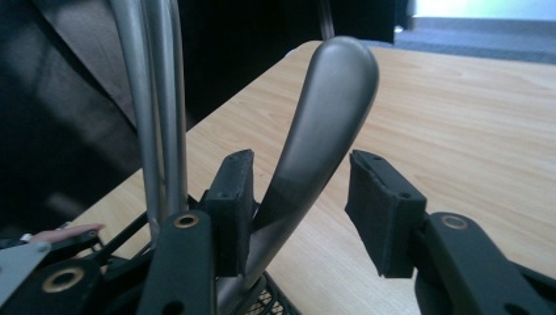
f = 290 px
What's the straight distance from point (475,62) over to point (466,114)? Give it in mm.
104 millimetres
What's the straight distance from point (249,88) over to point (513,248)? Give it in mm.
403 millimetres
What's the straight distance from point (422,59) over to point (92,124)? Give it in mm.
1053 millimetres
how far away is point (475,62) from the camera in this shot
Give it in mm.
357 millimetres
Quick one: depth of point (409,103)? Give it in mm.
342 millimetres
